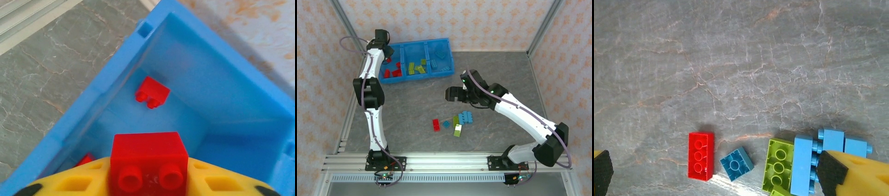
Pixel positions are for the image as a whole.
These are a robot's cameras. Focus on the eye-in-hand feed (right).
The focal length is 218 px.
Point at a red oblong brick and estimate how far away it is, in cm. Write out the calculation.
Pixel: (700, 155)
Endpoints: (687, 156), (713, 156)
Size in pixels = 713 - 687 = 26 px
Real size ~ 3.7 cm
Depth = focal length * real size / size in pixels = 218 * 3.7 / 26 = 31.0 cm
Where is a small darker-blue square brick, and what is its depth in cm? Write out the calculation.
Pixel: (736, 163)
Endpoints: (725, 170), (749, 156)
Size in pixels = sqrt((749 - 725)**2 + (170 - 156)**2) = 28 px
Real size ~ 3.6 cm
Depth = focal length * real size / size in pixels = 218 * 3.6 / 28 = 28.0 cm
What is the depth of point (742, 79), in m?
0.316
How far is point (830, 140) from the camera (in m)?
0.233
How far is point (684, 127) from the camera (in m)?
0.349
